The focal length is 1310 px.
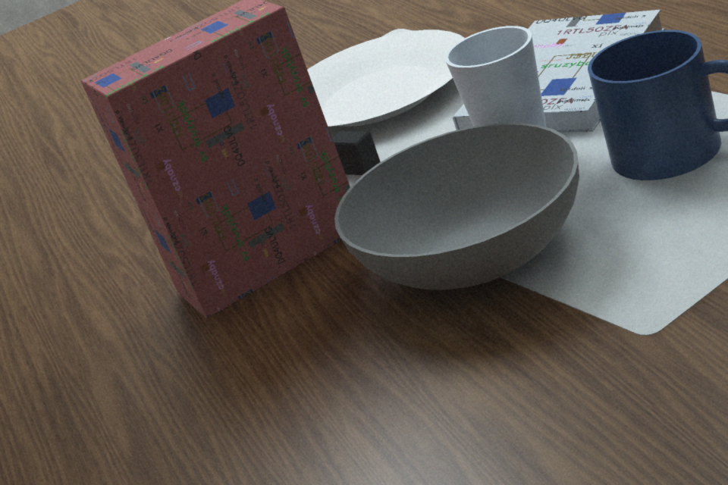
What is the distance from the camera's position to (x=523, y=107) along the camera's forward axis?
106.8 cm

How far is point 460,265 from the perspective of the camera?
3.001 ft

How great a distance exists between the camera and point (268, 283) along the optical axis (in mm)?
1081

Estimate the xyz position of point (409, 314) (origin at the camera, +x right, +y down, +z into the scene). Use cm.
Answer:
(3.4, 5.3, 97.3)

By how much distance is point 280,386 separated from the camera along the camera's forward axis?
945 mm

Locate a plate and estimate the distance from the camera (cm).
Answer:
[381,76], 137.0 cm

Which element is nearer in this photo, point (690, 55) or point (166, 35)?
point (690, 55)

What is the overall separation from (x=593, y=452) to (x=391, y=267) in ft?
0.72

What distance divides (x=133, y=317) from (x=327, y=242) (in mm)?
175

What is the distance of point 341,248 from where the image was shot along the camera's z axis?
109.1 cm

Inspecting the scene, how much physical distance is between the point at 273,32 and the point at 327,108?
329 mm

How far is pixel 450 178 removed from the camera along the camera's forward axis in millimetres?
1071

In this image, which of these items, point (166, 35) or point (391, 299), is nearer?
point (391, 299)

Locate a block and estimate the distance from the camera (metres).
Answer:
(356, 151), 1.180 metres

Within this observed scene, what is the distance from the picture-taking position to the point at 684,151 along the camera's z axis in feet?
3.32

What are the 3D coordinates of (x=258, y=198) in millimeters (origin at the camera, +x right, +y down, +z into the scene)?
(-85, -35, 1053)

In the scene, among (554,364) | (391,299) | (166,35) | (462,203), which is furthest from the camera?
(166,35)

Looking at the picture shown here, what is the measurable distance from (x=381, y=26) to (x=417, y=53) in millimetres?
150

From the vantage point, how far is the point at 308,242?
1088mm
